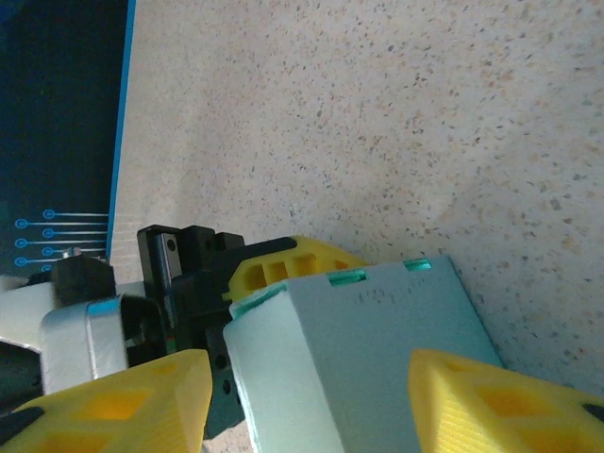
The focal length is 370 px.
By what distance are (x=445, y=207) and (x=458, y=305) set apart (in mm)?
49

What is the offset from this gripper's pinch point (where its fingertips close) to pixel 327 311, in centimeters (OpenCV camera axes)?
(0.7, -0.8, 3.0)

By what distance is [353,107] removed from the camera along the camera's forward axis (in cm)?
22.9

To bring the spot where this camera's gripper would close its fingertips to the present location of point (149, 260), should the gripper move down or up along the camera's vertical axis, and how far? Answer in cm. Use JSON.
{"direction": "up", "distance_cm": 2.1}

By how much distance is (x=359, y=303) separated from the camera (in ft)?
0.435

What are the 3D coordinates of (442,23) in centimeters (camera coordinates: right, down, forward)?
(7.0, -10.4, 18.4)

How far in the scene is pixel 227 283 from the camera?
161 mm

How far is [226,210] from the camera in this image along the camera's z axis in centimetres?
34.9

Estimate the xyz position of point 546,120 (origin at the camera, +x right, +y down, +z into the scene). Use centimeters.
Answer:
(10.0, -4.5, 15.1)

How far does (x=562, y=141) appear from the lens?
14.7 cm

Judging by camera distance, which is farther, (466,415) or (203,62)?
(203,62)

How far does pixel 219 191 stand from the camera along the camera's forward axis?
14.09 inches

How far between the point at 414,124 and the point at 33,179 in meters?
0.665

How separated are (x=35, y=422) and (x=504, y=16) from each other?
0.210 meters

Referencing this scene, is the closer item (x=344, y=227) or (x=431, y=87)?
(x=431, y=87)

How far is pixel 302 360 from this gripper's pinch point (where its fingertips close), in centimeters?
2.0

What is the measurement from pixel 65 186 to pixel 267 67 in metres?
0.531

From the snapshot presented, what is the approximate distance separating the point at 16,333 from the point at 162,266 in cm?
7.1

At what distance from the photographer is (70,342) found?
0.104m

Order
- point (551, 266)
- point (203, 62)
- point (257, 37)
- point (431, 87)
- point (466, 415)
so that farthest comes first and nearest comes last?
point (203, 62), point (257, 37), point (431, 87), point (551, 266), point (466, 415)

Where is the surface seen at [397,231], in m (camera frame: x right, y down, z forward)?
(0.053, 0.001, 0.206)

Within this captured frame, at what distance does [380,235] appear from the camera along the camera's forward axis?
21.5 centimetres

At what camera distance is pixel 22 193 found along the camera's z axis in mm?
614

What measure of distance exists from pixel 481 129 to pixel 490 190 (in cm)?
2.8

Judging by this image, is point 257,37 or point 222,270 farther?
point 257,37

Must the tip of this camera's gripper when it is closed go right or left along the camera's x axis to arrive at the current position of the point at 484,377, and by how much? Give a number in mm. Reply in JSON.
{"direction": "right", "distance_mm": 35}

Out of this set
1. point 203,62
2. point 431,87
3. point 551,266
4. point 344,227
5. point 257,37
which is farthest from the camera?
point 203,62
